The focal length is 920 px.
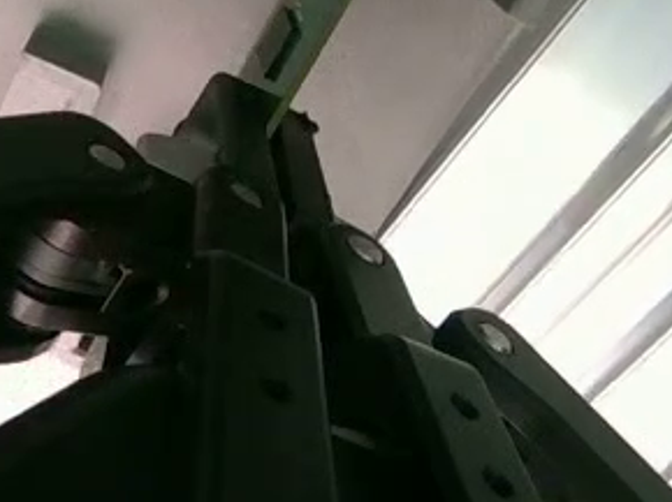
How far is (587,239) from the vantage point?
0.236 m

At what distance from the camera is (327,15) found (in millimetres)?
158

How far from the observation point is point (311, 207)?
0.463 ft

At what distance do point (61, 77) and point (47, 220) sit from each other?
83 mm

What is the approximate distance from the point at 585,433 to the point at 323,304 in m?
0.035

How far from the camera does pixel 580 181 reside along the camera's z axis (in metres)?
0.227

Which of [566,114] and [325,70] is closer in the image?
[325,70]

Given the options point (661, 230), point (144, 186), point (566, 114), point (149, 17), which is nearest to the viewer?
point (144, 186)

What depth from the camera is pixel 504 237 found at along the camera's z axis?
9.17 inches

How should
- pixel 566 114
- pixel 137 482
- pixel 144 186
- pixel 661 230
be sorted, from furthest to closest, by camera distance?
pixel 661 230 → pixel 566 114 → pixel 144 186 → pixel 137 482

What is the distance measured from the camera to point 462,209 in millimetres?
227

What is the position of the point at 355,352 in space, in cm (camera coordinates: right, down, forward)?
(0.2, 1.2, 11.2)

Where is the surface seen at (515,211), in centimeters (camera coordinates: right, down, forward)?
(4.2, -1.0, 22.9)

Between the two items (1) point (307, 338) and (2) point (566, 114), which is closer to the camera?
(1) point (307, 338)

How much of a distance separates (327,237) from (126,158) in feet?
0.105

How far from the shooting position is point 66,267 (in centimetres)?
11.0

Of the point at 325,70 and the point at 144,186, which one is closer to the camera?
the point at 144,186

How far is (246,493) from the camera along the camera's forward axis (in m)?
0.072

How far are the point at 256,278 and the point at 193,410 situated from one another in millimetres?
24

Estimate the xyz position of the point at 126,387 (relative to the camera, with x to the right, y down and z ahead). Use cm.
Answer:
(-2.0, 1.3, 8.6)

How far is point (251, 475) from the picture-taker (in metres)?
0.075

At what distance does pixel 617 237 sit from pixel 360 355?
0.142 meters
